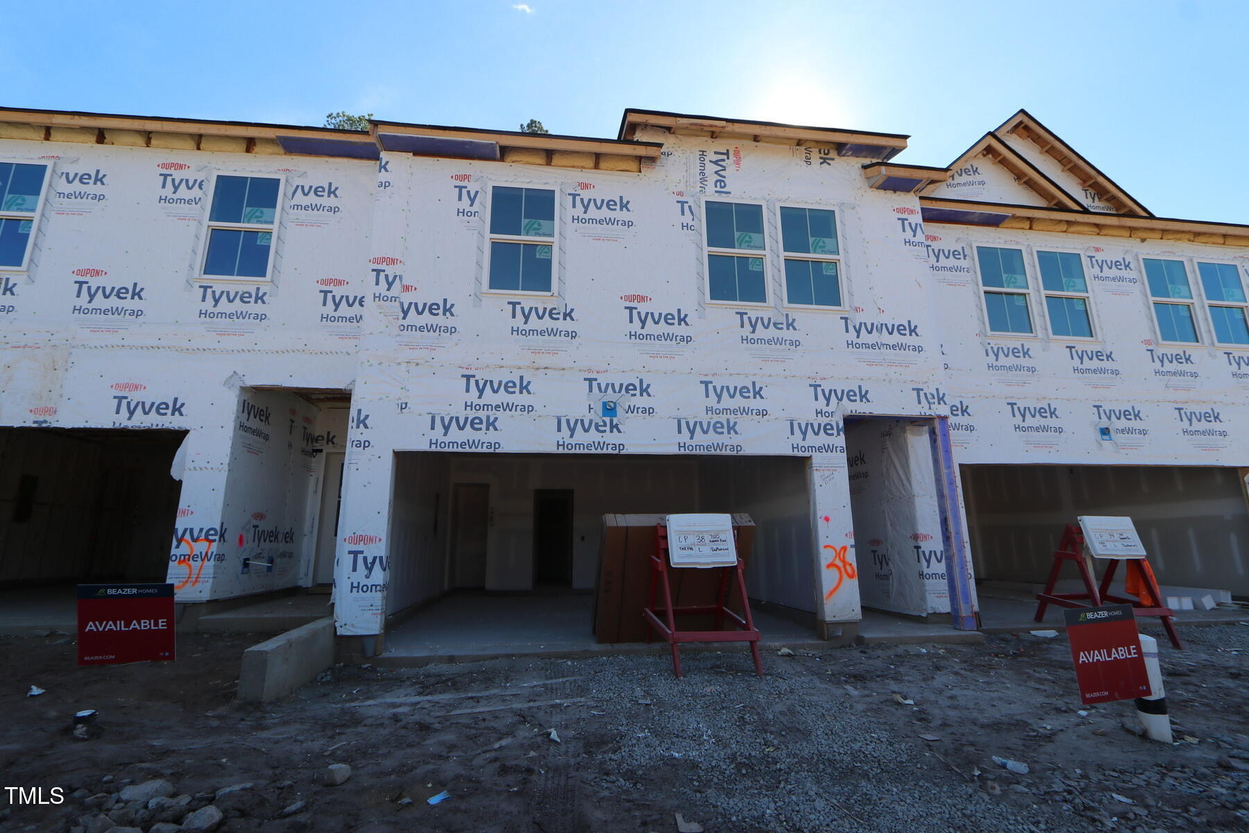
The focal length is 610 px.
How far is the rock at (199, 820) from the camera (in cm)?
317.4
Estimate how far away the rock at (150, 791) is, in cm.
343.8
